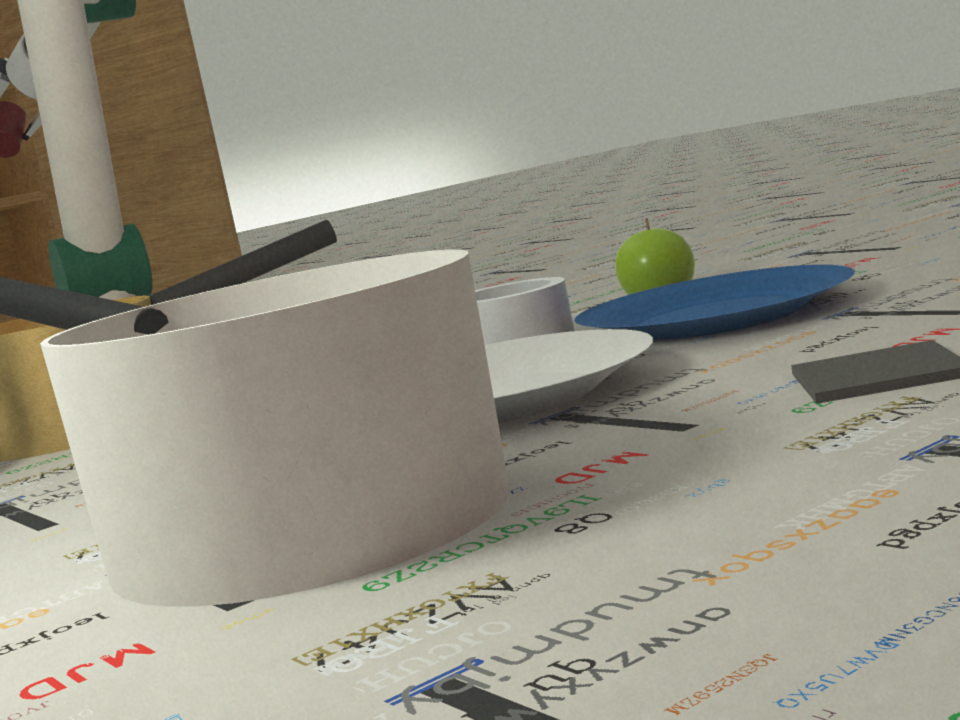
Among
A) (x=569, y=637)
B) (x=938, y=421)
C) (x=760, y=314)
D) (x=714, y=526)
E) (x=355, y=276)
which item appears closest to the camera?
(x=569, y=637)

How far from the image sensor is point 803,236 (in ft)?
4.613

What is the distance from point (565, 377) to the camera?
863 millimetres

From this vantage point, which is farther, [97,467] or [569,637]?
[97,467]

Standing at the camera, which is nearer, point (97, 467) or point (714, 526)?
point (714, 526)

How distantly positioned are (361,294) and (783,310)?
1.558 ft

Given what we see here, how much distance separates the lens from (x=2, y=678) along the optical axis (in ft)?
1.663

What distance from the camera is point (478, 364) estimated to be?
0.595 m

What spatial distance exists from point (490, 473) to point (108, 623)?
17.6 cm

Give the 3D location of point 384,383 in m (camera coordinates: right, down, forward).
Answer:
(-0.039, 0.010, 0.542)

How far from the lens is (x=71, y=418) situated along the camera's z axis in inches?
22.33

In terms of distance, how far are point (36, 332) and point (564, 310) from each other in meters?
0.397

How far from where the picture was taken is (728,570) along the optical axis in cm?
46.5

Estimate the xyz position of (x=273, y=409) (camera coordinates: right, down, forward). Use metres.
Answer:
(-0.082, 0.020, 0.525)

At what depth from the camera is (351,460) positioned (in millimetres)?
537

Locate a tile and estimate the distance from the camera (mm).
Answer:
(877,371), 695 mm

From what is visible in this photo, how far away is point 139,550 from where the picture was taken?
0.557 m

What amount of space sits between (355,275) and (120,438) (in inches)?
7.78
